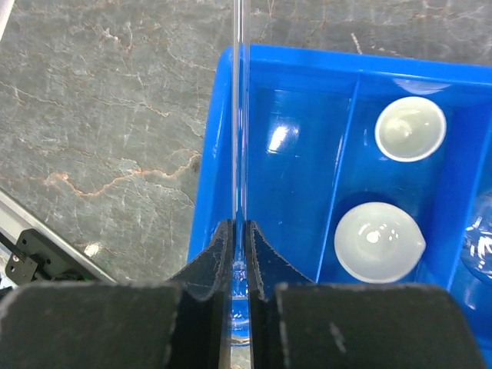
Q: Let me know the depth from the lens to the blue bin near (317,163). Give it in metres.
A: 0.268
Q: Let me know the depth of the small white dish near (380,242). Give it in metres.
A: 0.242
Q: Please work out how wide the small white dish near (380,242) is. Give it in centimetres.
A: 6.6
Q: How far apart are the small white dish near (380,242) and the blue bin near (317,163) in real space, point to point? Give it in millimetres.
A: 84
